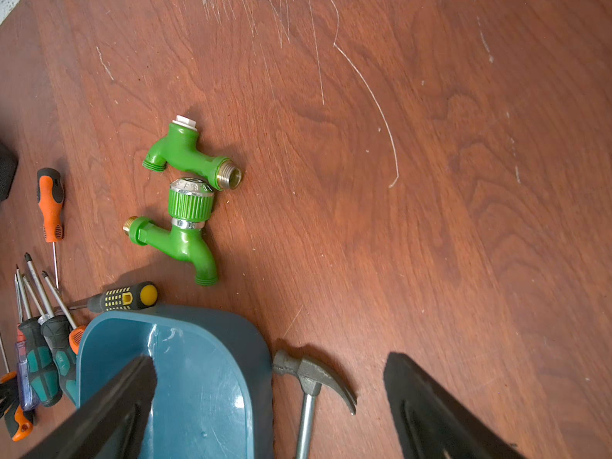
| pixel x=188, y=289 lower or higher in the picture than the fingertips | Higher |
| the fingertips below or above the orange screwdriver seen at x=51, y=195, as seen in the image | Below |
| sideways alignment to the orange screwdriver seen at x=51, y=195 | Left: 26.9 cm |
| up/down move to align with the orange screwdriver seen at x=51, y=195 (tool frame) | Down: 2.1 cm |
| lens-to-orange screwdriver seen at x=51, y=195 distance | 30.9 cm |
